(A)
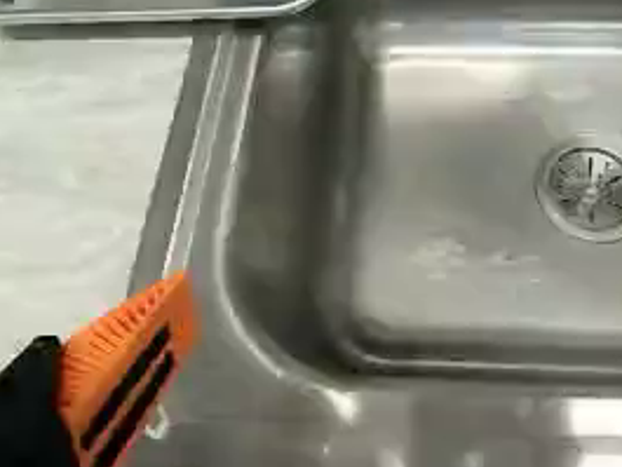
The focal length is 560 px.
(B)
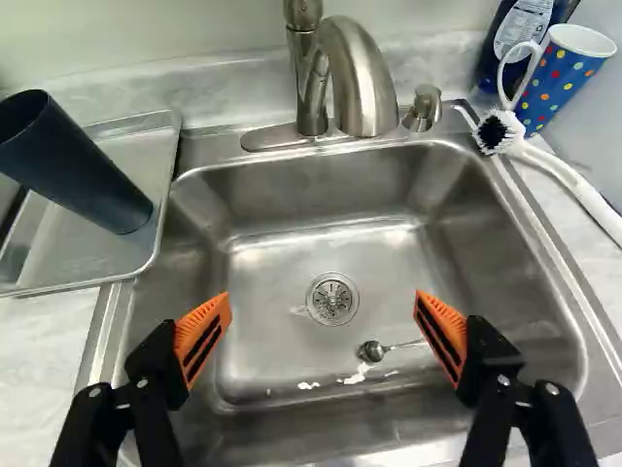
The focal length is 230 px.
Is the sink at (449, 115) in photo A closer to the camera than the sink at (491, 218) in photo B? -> Nope
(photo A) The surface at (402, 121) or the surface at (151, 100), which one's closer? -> The surface at (151, 100)
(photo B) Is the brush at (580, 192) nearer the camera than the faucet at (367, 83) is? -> Nope
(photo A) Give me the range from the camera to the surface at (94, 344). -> 15.5 centimeters
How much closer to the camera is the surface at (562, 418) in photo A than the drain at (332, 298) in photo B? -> 23.7 centimeters
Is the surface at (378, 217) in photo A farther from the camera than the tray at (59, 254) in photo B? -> Yep
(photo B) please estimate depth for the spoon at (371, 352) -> 44.5 centimeters
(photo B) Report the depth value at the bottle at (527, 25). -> 33.2 centimeters
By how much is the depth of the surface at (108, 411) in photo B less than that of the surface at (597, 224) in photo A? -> 38.1 centimeters
